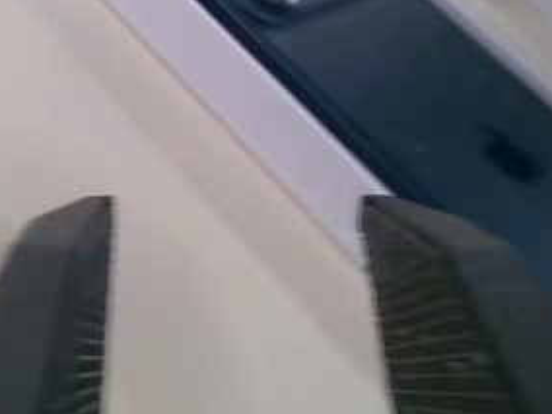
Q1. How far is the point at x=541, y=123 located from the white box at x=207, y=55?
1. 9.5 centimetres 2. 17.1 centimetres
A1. 1.

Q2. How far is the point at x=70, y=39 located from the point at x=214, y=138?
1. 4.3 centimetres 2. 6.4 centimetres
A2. 1.

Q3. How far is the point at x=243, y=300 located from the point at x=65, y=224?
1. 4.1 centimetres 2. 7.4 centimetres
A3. 2.

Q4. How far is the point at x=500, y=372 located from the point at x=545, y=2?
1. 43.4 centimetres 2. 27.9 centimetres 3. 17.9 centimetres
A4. 2.

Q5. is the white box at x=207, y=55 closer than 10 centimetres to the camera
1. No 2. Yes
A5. 1.

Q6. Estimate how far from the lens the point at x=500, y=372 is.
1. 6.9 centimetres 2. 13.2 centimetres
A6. 1.

